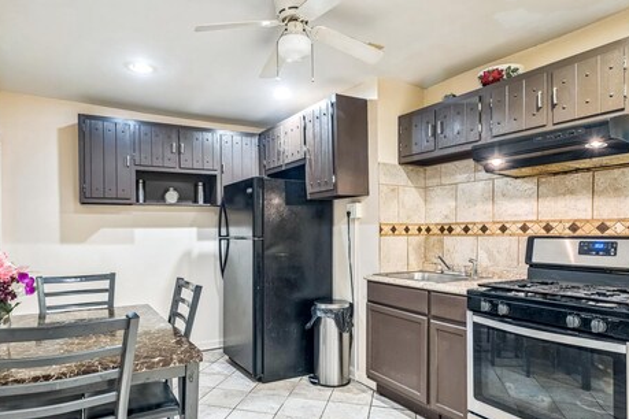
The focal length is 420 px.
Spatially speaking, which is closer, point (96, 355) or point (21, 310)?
point (96, 355)

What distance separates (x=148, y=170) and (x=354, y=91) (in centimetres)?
196

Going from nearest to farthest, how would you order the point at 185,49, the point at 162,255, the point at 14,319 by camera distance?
the point at 14,319
the point at 185,49
the point at 162,255

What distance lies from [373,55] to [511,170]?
3.77 feet

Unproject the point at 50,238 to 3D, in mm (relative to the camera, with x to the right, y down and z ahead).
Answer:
(-2288, 257, 3536)

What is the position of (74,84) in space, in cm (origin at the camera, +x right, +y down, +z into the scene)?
(-189, -99, 329)

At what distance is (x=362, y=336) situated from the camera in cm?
332

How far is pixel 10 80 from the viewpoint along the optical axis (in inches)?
125

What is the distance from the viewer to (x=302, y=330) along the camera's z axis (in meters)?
3.50

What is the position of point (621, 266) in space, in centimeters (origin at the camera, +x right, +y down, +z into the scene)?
(154, 29, 218)

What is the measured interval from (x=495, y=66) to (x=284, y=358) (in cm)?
263

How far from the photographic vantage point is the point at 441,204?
3.38 m

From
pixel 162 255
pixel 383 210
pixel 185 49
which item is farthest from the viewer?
pixel 162 255

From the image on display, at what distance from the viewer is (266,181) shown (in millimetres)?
3423

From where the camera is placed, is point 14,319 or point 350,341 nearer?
point 14,319

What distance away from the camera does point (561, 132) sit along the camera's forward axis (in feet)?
6.92

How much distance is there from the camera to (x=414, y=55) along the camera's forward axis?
292 cm

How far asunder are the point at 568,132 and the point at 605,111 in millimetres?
282

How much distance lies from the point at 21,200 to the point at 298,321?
2.54 metres

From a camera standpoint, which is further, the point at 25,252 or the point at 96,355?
the point at 25,252

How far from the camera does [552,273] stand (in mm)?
2468

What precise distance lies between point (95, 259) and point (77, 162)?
2.89ft

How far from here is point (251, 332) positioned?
3.39 meters
